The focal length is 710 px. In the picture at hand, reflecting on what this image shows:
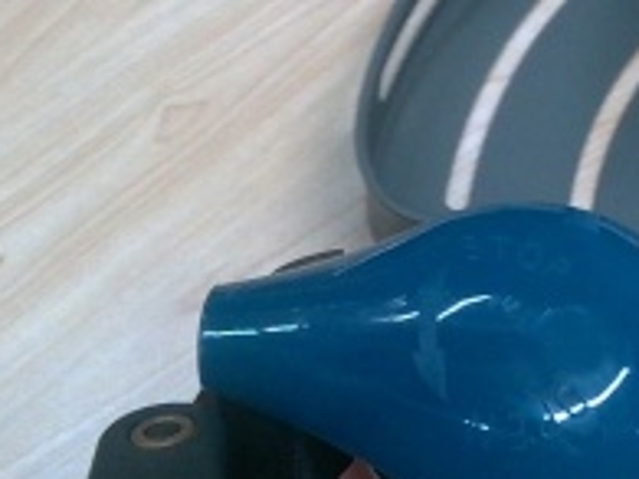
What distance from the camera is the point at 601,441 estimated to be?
0.070m

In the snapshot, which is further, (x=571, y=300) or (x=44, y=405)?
(x=44, y=405)

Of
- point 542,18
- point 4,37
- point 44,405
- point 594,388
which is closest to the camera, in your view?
point 594,388

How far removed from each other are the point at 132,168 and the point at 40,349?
66mm

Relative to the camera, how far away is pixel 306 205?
9.41 inches

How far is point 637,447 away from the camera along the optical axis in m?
0.070

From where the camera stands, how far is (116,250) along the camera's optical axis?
243 millimetres

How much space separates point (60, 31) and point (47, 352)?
0.121 meters

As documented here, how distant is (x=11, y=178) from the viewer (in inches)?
10.20

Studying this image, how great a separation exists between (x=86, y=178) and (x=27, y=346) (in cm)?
5.9

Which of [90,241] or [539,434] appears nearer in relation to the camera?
[539,434]

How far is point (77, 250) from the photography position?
24.5cm

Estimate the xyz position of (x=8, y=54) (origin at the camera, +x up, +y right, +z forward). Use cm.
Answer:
(6.6, -11.0, 27.9)

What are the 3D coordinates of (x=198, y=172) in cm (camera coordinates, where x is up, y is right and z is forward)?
(2.2, -3.9, 24.9)

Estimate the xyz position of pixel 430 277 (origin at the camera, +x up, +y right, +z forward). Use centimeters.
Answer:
(-0.4, 1.2, 7.8)

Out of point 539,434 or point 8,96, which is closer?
point 539,434

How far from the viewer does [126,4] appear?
0.922 ft

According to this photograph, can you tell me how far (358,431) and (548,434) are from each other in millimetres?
21

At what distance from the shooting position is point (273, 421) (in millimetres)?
82

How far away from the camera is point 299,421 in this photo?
80mm

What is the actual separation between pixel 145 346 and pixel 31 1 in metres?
0.144

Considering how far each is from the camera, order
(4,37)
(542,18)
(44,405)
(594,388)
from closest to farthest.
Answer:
(594,388) → (44,405) → (542,18) → (4,37)
